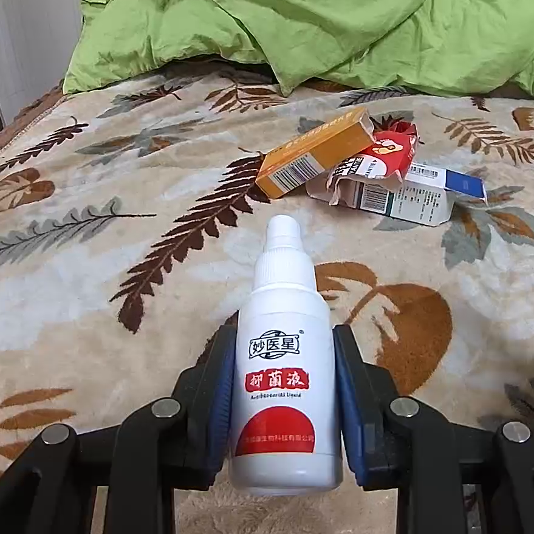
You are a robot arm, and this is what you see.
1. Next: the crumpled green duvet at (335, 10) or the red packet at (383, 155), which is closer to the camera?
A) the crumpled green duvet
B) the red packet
B
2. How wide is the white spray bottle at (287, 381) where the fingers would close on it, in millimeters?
27mm.
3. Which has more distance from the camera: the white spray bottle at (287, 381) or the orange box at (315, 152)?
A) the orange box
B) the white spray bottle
A
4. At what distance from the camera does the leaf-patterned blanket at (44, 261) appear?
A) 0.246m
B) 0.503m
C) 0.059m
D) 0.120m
A
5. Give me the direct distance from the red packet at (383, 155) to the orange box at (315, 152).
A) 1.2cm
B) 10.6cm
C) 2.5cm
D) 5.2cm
D
